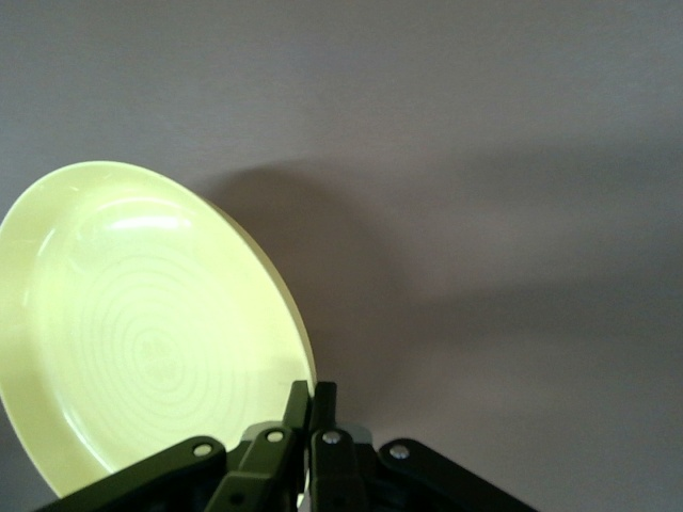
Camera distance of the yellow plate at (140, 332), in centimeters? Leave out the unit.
19.2

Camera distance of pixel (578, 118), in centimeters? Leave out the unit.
22.0

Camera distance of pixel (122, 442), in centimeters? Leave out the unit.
20.8

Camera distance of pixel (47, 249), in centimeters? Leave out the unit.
19.1

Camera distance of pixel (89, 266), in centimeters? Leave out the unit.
19.0

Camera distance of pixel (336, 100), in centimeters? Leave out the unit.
23.6

